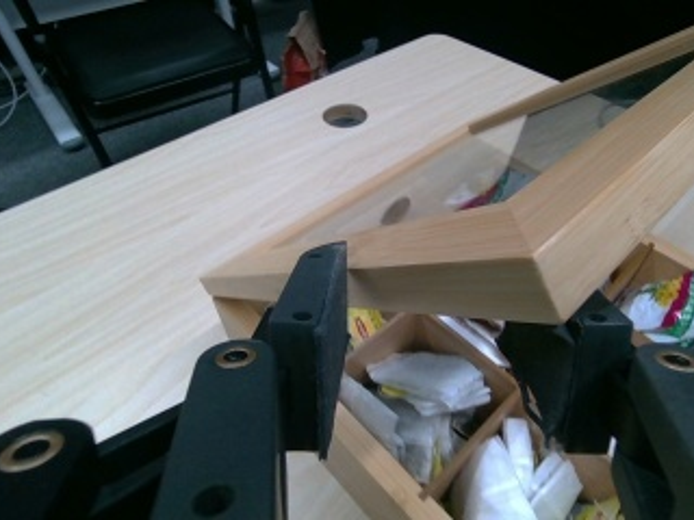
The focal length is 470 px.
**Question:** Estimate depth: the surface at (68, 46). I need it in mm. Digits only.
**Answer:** 1139

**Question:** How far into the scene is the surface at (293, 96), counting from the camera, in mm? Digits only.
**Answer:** 558

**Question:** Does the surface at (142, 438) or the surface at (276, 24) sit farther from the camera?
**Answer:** surface at (276, 24)

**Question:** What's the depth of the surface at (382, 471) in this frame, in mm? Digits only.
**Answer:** 196

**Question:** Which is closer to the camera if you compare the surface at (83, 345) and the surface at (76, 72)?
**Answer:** surface at (83, 345)

